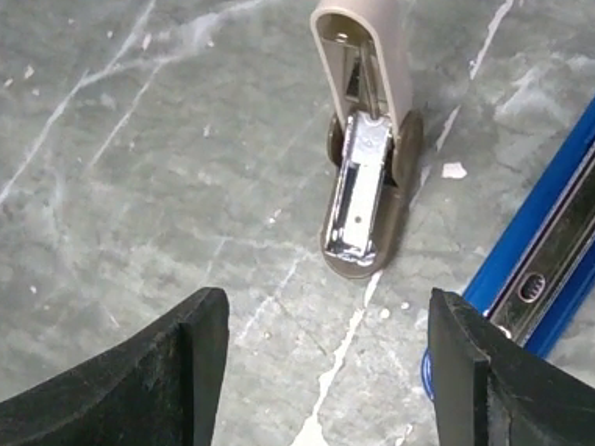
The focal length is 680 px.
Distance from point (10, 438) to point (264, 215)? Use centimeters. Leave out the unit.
20.8

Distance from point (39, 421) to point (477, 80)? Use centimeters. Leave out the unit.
19.8

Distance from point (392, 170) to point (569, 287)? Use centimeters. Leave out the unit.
7.1

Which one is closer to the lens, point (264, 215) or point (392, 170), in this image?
point (392, 170)

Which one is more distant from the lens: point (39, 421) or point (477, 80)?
point (477, 80)

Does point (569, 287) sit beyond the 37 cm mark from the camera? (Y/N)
N

